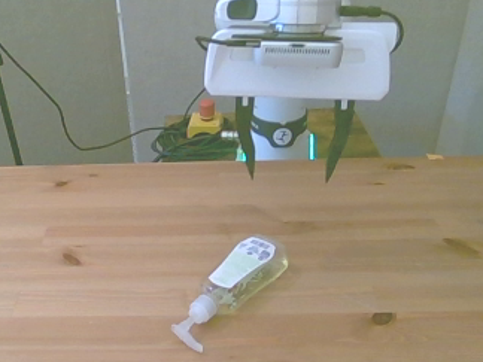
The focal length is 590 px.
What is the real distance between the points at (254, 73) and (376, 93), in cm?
13.0
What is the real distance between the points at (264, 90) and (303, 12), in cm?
9.3
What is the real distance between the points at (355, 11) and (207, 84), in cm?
17.0
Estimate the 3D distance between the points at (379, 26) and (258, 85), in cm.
13.7
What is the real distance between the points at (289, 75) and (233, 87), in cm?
6.2
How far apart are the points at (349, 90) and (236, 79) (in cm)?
12.1
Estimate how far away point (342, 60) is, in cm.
61.3
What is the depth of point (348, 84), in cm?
61.9
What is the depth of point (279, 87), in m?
0.632
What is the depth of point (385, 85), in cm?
61.3
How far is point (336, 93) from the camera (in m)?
0.625
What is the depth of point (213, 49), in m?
0.624
